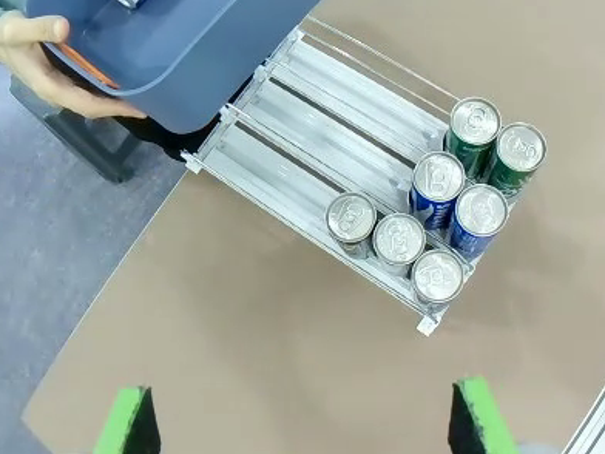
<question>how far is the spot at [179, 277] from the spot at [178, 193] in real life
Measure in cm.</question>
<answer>It comes to 11.2 centimetres.</answer>
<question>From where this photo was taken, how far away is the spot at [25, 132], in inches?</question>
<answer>About 73.5 inches from the camera.</answer>
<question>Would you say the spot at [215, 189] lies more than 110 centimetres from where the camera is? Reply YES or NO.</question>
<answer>NO</answer>
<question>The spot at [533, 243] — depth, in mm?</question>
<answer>Maybe 634 millimetres.</answer>
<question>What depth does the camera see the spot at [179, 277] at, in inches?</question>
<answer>About 27.6 inches.</answer>
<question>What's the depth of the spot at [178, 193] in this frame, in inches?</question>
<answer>The spot at [178, 193] sits about 28.6 inches away.</answer>
